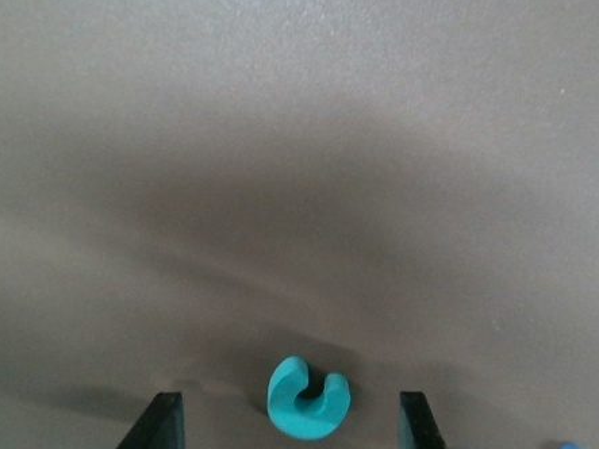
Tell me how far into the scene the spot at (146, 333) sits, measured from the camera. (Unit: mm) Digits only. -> 159
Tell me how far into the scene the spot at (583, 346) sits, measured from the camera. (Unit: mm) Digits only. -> 166
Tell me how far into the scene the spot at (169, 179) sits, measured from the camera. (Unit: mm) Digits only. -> 147
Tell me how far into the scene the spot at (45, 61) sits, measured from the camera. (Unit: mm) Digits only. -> 137
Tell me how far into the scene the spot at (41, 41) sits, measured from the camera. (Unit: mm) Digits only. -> 136
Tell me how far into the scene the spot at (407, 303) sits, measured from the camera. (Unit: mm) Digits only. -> 159
